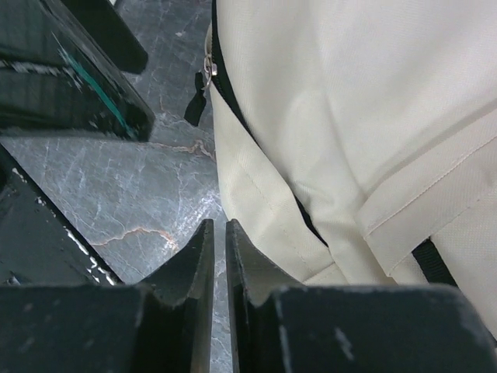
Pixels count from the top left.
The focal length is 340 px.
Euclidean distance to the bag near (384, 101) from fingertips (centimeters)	11
